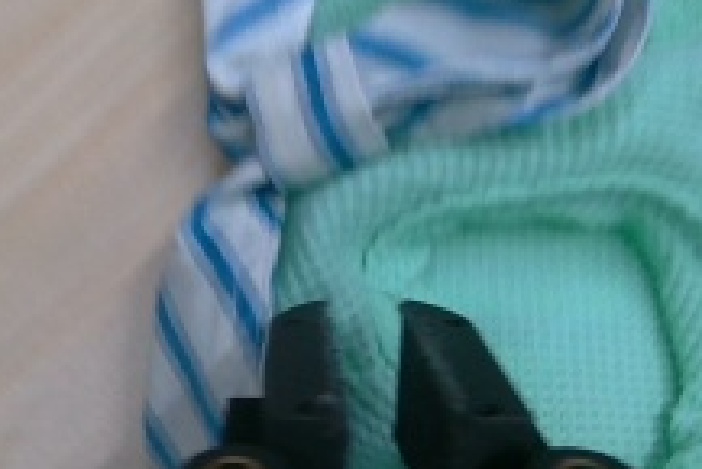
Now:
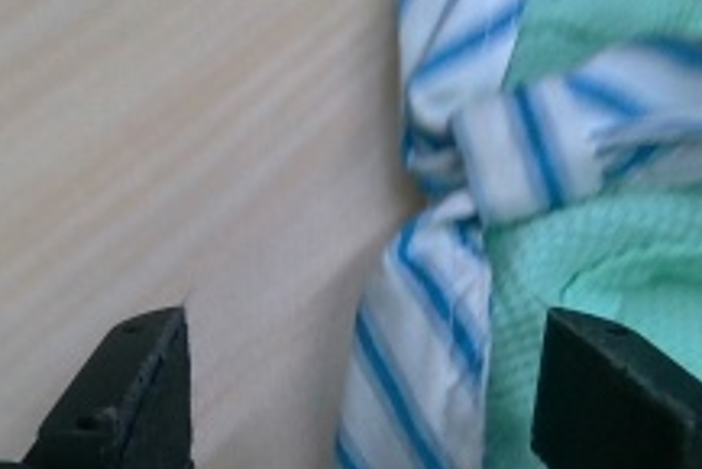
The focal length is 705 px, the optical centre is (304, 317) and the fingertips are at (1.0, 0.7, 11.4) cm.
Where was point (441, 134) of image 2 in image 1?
[236, 100]
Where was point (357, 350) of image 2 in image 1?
[158, 330]
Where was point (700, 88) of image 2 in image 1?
[481, 40]
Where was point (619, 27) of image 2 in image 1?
out of view
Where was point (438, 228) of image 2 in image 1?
[234, 196]
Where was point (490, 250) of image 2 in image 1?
[287, 215]
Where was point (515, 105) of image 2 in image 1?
[302, 68]
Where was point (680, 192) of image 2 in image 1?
[465, 142]
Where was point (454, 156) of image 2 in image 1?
[248, 123]
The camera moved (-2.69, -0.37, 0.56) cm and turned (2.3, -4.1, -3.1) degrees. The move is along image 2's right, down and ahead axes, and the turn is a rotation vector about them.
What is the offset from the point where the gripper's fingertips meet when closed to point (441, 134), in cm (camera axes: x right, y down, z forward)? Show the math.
In image 1: (236, 100)
Lens distortion: small
Corrected for the turn = (236, 100) rotated by (-2.3, 4.1, 3.1) degrees = (298, 129)
Shift in x = 298 - 441 = -143 px
Pixels from centre = 298 - 304 = -6 px
Depth = (focal length · move right - pixels from centre · move ahead) / shift = (705 · (-2.69) - (-6) · 0.56) / (-143) = (-1896.45 - (-3.36)) / (-143) = -1893.09 / (-143) = 13.2 cm
Right of the camera = (x - centre x) · depth / focal length = (441 - 304) · 13.2 / 705 = 2.6 cm
Down from the camera = (y - centre y) · depth / focal length = (134 - 317) · 13.2 / 705 = -3.4 cm
From the fingertips = (right, down, depth) - fingertips = (2.6, -3.4, 13.2) - (1.0, 0.7, 11.4) = (1.6, -4.1, 1.8) cm
Would the fingertips close on that exact spot? no
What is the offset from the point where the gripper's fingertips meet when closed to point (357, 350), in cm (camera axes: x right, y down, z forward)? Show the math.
In image 1: (158, 330)
Lens distortion: small
Corrected for the turn = (158, 330) rotated by (-2.3, 4.1, 3.1) degrees = (209, 352)
Shift in x = 209 - 357 = -148 px
Pixels from centre = 209 - 304 = -95 px
Depth = (focal length · move right - pixels from centre · move ahead) / shift = (705 · (-2.69) - (-95) · 0.56) / (-148) = (-1896.45 - (-53.2)) / (-148) = -1843.25 / (-148) = 12.5 cm
Right of the camera = (x - centre x) · depth / focal length = (357 - 304) · 12.5 / 705 = 0.9 cm
Down from the camera = (y - centre y) · depth / focal length = (350 - 317) · 12.5 / 705 = 0.6 cm
From the fingertips = (right, down, depth) - fingertips = (0.9, 0.6, 12.5) - (1.0, 0.7, 11.4) = (-0.1, -0.1, 1.1) cm
Would the fingertips close on that exact spot? maybe
